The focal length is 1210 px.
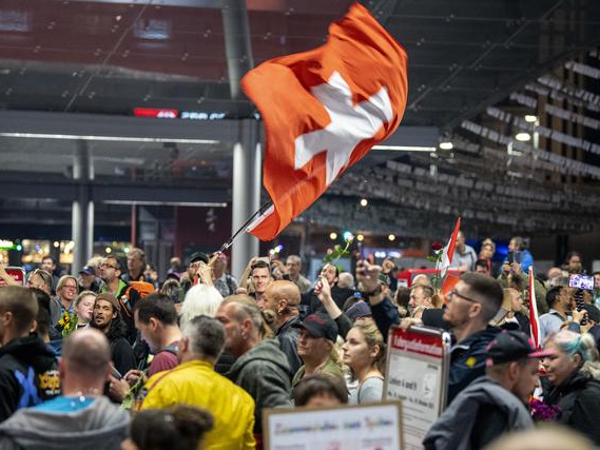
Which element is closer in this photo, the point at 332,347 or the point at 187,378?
the point at 187,378

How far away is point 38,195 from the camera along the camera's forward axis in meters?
36.5

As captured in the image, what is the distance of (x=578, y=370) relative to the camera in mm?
7226

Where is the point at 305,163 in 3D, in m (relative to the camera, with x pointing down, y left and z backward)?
(-0.46, -0.04, -9.09)

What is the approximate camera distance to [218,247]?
48347 millimetres

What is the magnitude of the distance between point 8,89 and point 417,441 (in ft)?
51.8

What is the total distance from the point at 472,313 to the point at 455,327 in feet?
0.47

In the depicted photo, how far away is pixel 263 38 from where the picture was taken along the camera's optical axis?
17012 millimetres

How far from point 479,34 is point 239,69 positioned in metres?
4.05

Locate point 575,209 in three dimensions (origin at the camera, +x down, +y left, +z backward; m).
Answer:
(-0.60, -10.39, -45.75)

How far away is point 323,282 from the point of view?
8135 millimetres

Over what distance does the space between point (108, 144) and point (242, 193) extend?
11.3ft

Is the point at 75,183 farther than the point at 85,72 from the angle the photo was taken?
Yes

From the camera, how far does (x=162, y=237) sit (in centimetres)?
4780

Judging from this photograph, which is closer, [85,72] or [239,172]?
[85,72]

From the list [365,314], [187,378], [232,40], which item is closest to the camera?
[187,378]

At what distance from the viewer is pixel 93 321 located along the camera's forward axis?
9813mm

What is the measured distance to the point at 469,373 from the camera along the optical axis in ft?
20.4

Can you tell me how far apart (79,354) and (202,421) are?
30.6 inches

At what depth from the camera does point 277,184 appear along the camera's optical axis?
9.01 metres

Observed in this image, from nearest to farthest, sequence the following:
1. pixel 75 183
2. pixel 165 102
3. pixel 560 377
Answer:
pixel 560 377 < pixel 165 102 < pixel 75 183

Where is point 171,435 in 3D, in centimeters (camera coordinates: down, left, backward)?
(78, 47, -446)

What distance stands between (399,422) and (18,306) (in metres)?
2.46
